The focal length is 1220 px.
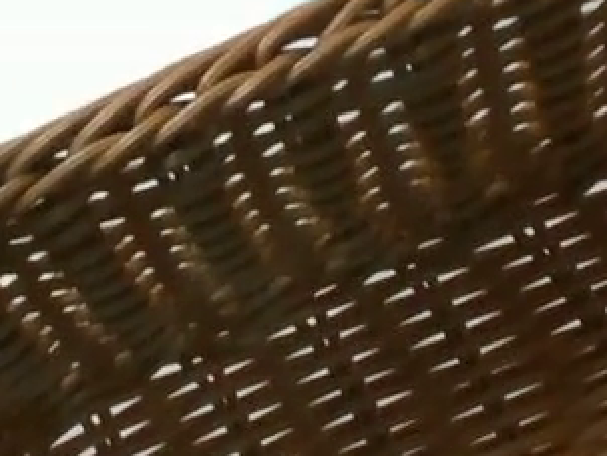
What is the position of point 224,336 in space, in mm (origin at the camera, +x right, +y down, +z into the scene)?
(-17, 23, 262)

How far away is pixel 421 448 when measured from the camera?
25.8 cm

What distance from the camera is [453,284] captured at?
0.875 feet

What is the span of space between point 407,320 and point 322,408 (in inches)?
1.04

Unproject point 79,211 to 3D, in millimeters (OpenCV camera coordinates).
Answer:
(-40, -3, 215)

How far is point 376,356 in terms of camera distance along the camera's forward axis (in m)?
0.264

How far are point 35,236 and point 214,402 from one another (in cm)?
6.7

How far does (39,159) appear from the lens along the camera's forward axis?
209 millimetres

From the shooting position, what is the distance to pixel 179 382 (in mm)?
264

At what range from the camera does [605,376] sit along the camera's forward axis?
0.842 feet

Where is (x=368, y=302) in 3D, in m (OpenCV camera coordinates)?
(0.014, 0.016, 0.267)

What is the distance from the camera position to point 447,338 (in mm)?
264

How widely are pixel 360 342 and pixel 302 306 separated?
0.015 meters

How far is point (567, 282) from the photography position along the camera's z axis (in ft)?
0.862

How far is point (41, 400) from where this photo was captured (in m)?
0.252
